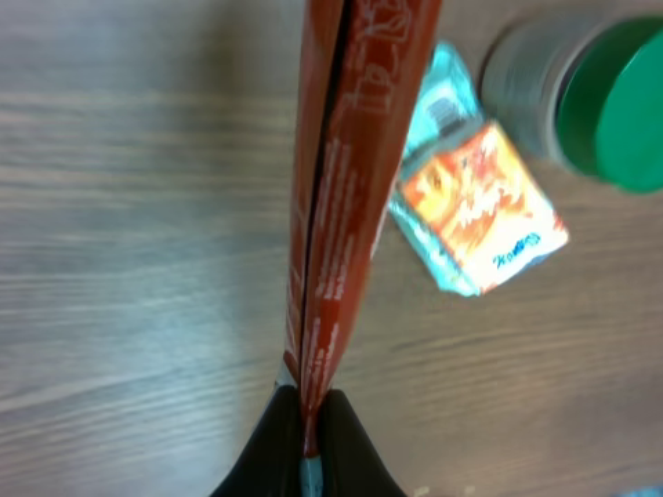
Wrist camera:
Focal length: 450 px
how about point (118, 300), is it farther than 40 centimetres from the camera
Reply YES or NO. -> NO.
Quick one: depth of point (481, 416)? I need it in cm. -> 36.8 centimetres.
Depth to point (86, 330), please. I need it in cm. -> 24.4 centimetres.
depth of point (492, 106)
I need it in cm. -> 22.6 centimetres.
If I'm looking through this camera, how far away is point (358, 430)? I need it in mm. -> 73 millimetres.
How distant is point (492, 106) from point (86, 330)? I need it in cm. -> 24.7 centimetres.
